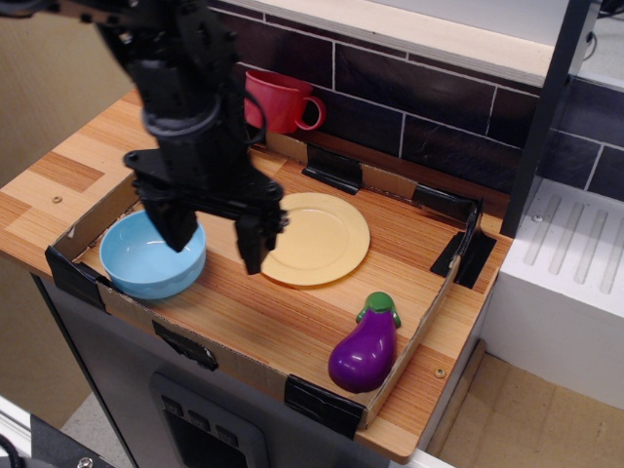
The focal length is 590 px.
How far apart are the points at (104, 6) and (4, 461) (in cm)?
19.7
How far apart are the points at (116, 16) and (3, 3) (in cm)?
3.8
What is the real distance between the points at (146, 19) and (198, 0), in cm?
3.3
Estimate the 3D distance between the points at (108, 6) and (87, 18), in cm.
2.8
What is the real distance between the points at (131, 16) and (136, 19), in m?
0.003
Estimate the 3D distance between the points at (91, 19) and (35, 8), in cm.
5.5
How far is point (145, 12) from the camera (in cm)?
21.9
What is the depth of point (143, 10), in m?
0.218
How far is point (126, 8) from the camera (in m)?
0.211
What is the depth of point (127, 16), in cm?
21.2
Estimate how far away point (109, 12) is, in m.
0.209
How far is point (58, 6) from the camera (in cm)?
20.5
